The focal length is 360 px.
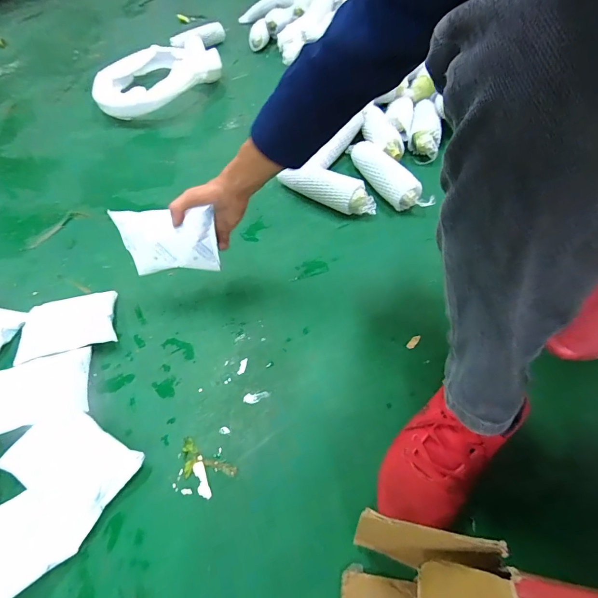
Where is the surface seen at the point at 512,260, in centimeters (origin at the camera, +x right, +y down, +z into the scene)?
(12.0, -2.2, 20.3)

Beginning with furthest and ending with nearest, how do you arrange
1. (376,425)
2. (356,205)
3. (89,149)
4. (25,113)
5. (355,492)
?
1. (25,113)
2. (89,149)
3. (356,205)
4. (376,425)
5. (355,492)

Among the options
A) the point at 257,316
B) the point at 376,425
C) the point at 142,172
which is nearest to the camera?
the point at 376,425

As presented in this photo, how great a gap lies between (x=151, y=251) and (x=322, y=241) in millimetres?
338

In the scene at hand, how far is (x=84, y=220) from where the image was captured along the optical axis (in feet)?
2.786

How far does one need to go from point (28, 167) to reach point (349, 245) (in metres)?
0.978

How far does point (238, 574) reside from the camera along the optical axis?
41.5 centimetres

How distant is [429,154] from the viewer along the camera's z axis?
85.8 cm

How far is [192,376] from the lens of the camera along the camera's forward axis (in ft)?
1.931

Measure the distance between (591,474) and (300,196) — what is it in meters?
0.699

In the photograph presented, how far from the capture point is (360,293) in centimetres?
66.1

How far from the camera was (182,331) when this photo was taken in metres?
0.643

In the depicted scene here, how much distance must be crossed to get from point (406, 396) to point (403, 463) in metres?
0.111

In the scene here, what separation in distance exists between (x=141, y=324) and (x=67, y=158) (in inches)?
27.89

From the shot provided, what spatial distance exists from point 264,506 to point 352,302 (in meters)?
0.352

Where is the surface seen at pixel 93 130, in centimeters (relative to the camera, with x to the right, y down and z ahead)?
(-64.3, -52.8, 112.8)

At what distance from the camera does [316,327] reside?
24.64 inches

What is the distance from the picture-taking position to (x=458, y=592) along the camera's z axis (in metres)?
0.283

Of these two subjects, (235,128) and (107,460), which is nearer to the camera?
(107,460)

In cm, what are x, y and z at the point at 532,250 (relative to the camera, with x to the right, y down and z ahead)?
(13.0, -2.7, 20.0)

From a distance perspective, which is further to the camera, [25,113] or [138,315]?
[25,113]

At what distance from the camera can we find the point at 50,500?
0.462 meters

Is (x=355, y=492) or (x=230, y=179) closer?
(x=355, y=492)
